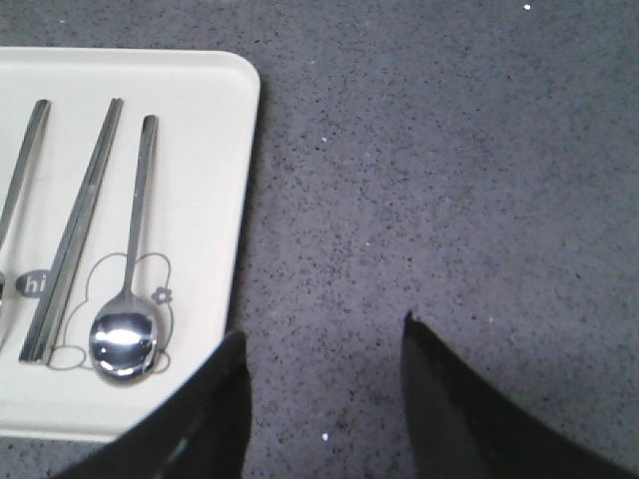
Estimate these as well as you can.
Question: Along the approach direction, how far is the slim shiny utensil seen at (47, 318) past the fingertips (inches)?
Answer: 5.5in

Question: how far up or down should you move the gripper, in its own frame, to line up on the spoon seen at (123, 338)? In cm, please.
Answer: down by 7.6cm

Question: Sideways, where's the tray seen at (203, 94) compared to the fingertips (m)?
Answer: left by 0.086m

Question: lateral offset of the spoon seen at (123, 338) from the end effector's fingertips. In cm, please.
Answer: left by 10.6cm

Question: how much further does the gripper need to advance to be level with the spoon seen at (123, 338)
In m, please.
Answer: 0.126m

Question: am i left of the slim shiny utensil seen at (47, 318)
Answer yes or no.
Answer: no

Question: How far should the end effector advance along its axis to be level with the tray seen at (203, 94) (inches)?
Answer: 10.5in

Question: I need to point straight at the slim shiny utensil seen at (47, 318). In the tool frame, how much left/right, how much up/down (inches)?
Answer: left by 6.0in, down by 2.8in

